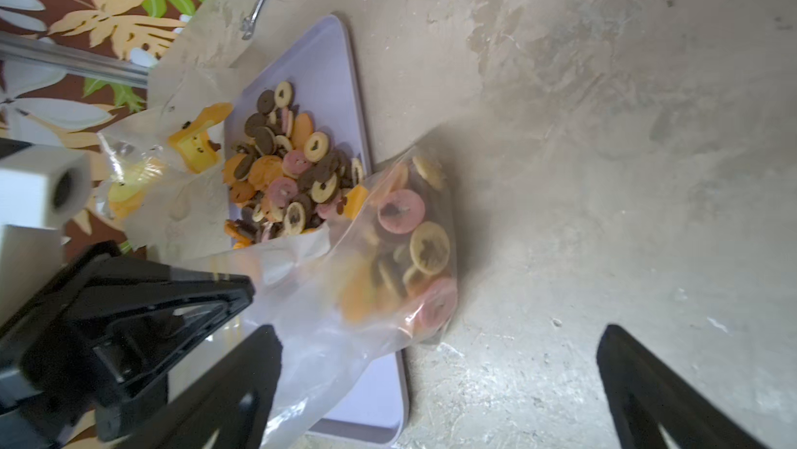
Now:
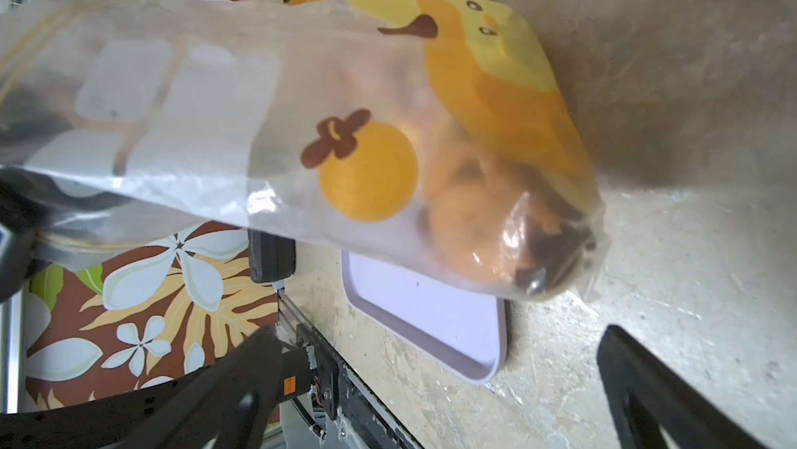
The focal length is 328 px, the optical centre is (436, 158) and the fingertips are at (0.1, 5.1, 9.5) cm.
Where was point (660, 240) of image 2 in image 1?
[489, 295]
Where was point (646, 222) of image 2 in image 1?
[481, 284]
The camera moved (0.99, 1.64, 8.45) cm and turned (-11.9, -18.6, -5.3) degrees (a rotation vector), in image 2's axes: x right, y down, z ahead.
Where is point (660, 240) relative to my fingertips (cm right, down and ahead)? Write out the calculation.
Match in image 1: (489, 295)
Lens distortion: small
Corrected for the turn = (489, 295) rotated by (11.9, 18.6, 5.3) degrees = (590, 239)
Parallax in x = 590 - 660 = -70 px
Pixels from centre = 590 - 436 = 154 px
Depth = (focal length * move right - pixels from centre * move ahead) / parallax = (328 * 0.99 - 154 * 8.45) / (-70) = (324.72 - 1301.3) / (-70) = -976.58 / (-70) = 14.0 cm
Right of the camera ~ 9.6 cm
Down from the camera ~ 3.3 cm
Offset = (right, down, depth) - fingertips = (9.6, 3.3, 14.0) - (0.1, 5.1, 9.5) = (9.5, -1.8, 4.5) cm
Between the fingers? no
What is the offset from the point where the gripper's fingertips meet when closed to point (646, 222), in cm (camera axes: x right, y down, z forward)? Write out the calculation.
Match in image 1: (481, 284)
Lens distortion: small
Corrected for the turn = (481, 284) rotated by (11.9, 18.6, 5.3) degrees = (583, 227)
Parallax in x = 583 - 646 = -63 px
Pixels from centre = 583 - 436 = 147 px
Depth = (focal length * move right - pixels from centre * move ahead) / parallax = (328 * 0.99 - 147 * 8.45) / (-63) = (324.72 - 1242.15) / (-63) = -917.43 / (-63) = 14.6 cm
Right of the camera ~ 9.4 cm
Down from the camera ~ 2.6 cm
Offset = (right, down, depth) - fingertips = (9.4, 2.6, 14.6) - (0.1, 5.1, 9.5) = (9.3, -2.5, 5.1) cm
Between the fingers? no
